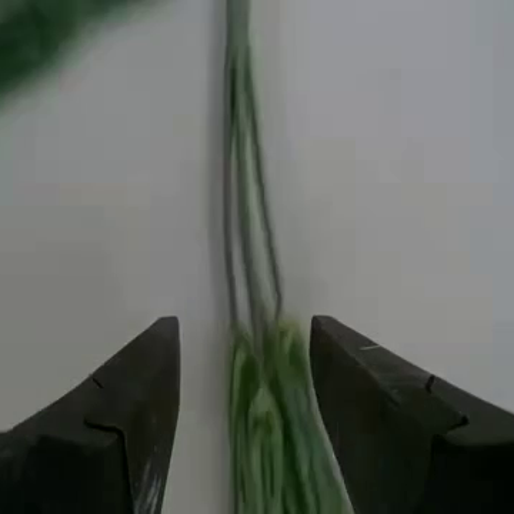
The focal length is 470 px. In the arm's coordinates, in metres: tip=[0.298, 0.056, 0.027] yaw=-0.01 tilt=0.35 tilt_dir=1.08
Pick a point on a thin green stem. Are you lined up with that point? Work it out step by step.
Thin green stem: pixel (249, 243)
Spot straight below the gripper: (217, 313)
Error right in the picture ≈ 0.010 m
Error up in the picture ≈ 0.022 m
Picture right, in the arm's axes = (cos(yaw), sin(yaw)) = (cos(-0.01), sin(-0.01)) = (1.000, -0.010)
Picture up, in the arm's axes = (-sin(yaw), cos(yaw)) = (0.010, 1.000)
Move = error right × picture right + error up × picture up = 0.010 × (1.000, -0.010) + 0.022 × (0.010, 1.000) = (0.010, 0.022) m
New position = tip + move = (0.298, 0.056) + (0.010, 0.022) = (0.308, 0.078) m
Distance to move = √(0.010² + 0.022²) = 0.024 m
Lined up (within 0.02 m)? 0.024 ≥ 0.02, so no
